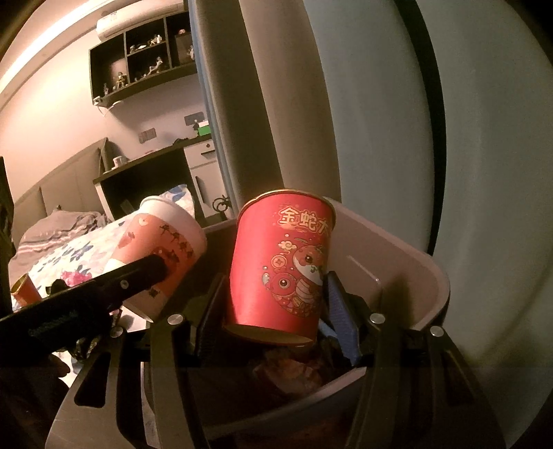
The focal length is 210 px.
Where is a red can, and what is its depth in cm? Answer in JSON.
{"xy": [285, 228], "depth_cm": 11.9}
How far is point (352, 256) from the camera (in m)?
0.250
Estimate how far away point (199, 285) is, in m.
0.274
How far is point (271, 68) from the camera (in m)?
0.237
